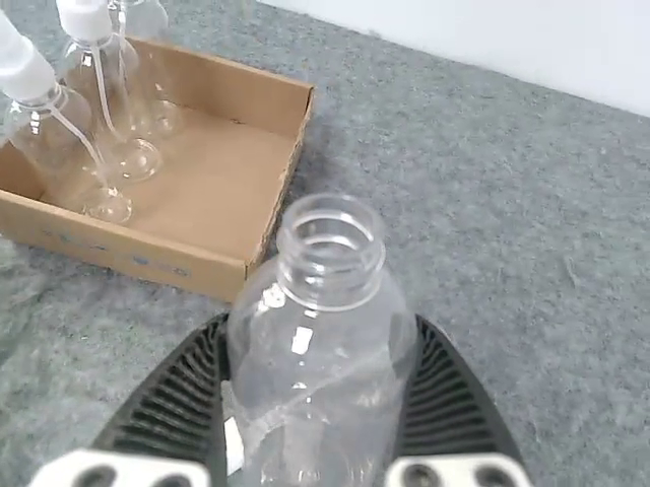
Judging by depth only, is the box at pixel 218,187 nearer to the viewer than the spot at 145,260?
no

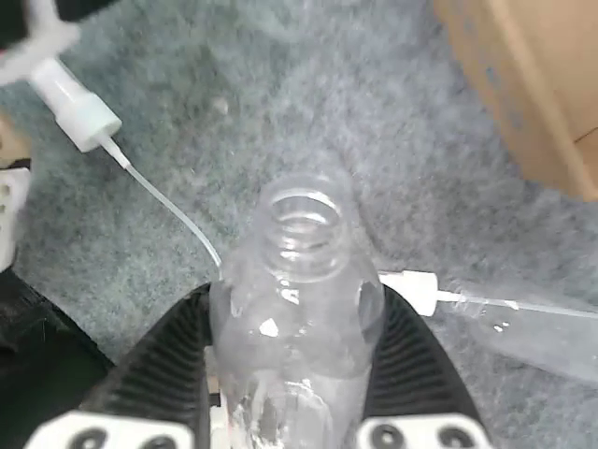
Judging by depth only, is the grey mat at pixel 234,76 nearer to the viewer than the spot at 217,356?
no

